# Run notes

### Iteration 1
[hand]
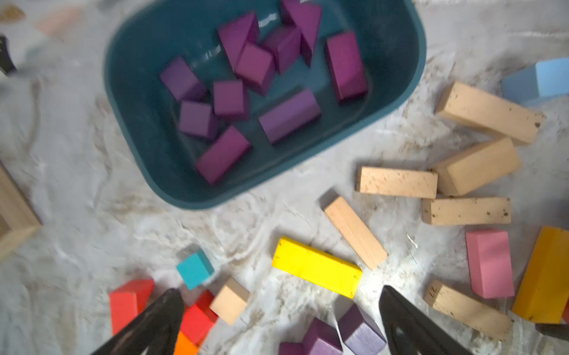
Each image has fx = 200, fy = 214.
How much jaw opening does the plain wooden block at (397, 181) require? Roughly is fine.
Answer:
26 millimeters wide.
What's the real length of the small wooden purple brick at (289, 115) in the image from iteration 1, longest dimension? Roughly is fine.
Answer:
60 millimeters end to end.

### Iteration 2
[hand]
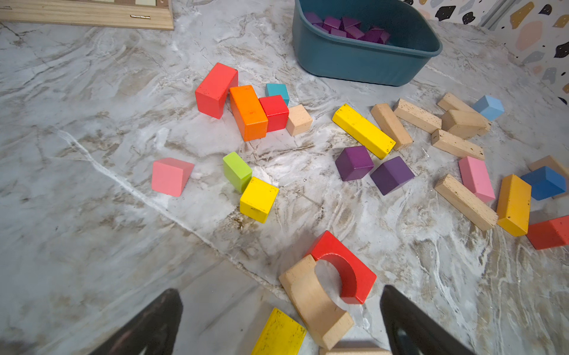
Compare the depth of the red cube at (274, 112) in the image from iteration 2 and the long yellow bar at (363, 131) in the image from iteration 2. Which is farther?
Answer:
the long yellow bar
